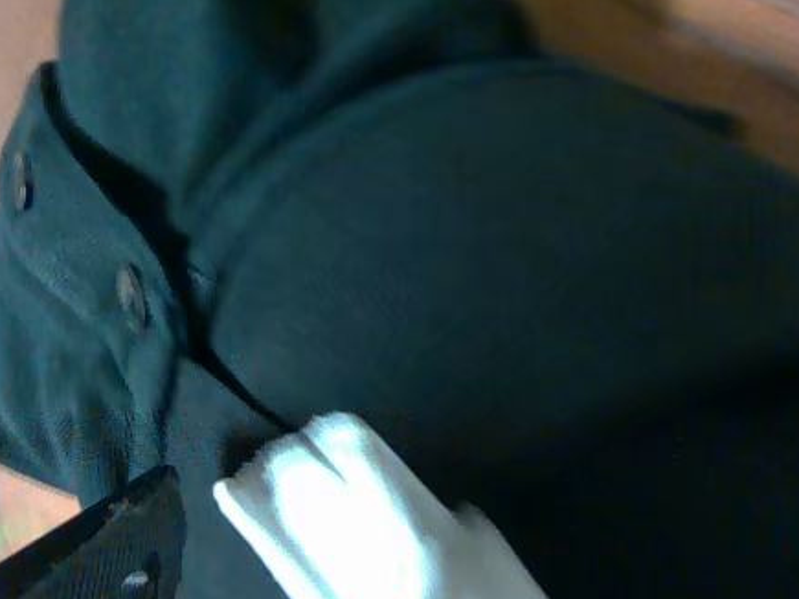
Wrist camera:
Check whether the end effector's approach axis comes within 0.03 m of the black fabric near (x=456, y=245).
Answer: nope
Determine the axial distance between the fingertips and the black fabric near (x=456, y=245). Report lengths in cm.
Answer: 1.1
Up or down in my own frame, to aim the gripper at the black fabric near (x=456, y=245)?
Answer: up
